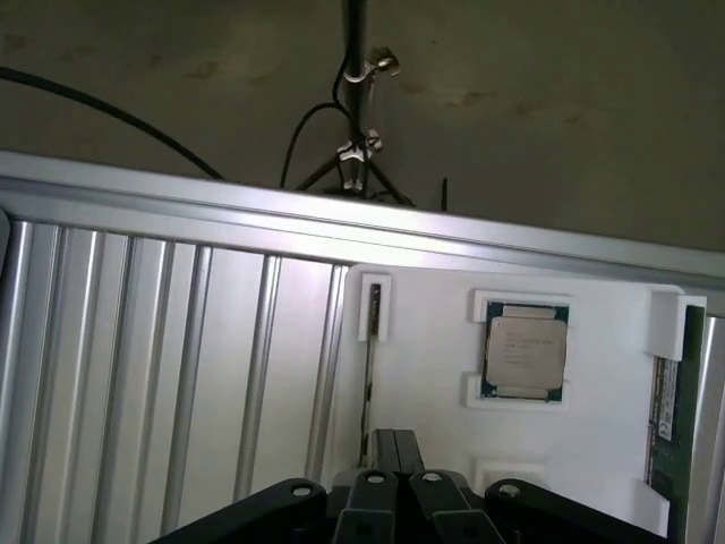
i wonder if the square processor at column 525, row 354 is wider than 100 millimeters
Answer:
no
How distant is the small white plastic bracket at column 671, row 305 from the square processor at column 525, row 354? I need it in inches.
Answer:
About 3.2 inches, straight-line.
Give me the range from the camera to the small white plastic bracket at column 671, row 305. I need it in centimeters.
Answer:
Roughly 23.7 centimeters from the viewpoint.
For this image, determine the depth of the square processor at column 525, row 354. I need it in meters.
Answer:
About 0.239 meters.
